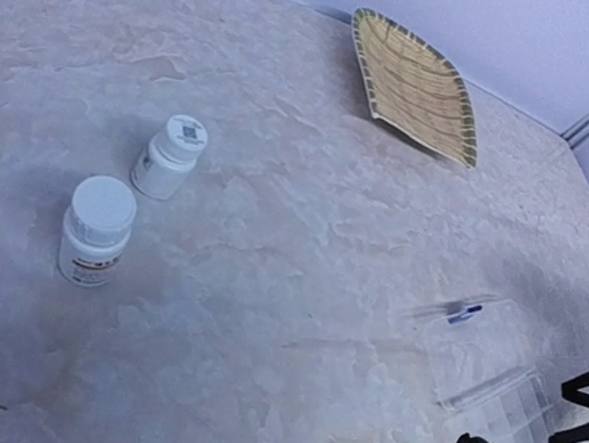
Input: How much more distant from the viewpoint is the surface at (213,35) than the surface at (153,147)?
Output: 14.6 centimeters.
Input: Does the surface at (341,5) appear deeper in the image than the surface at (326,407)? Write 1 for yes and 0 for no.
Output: 1
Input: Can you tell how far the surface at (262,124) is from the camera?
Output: 36.1 centimeters.
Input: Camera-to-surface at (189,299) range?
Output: 25.2 centimeters.
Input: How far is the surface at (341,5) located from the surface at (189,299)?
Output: 45.7 centimeters.
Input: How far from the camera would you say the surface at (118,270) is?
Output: 24.0 centimeters.
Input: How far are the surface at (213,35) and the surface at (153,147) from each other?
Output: 19.3 centimeters.
